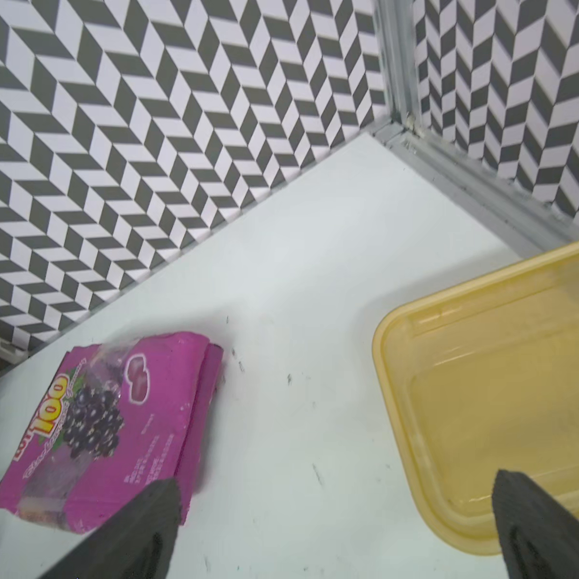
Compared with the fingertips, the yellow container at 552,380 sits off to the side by 15.3 cm to the right.
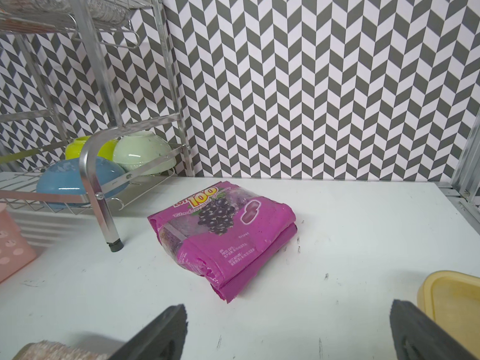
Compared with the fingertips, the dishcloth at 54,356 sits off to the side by 17.8 cm to the left.
